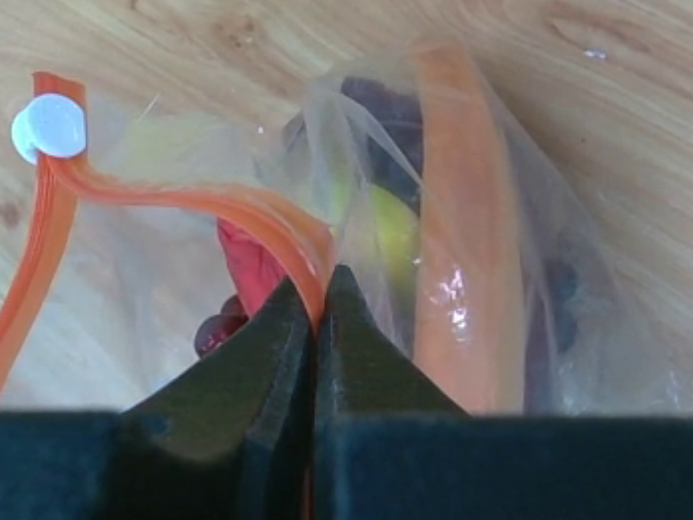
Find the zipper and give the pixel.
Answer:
(52, 208)

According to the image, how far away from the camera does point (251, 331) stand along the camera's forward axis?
10.7 cm

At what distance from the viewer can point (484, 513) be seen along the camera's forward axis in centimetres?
3.2

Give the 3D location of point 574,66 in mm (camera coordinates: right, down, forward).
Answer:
(106, -90, 351)

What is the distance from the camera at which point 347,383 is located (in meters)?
0.089

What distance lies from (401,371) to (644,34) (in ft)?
0.992

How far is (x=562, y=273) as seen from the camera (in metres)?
0.339

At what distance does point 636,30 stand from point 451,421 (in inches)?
13.87

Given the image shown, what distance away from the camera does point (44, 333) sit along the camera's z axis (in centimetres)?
43.1

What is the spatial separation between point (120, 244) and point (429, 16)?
20.3 cm

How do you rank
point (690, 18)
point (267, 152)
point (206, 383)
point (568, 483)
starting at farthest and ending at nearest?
point (267, 152) → point (690, 18) → point (206, 383) → point (568, 483)

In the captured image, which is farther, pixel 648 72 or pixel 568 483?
pixel 648 72

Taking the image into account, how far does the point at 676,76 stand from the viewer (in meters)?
0.336

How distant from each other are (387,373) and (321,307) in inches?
1.10

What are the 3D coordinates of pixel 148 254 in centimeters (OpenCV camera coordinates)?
(-10.5, -0.4, 41.4)

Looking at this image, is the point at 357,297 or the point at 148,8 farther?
the point at 148,8

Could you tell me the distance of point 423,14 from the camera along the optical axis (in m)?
0.376

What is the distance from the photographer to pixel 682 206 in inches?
13.06
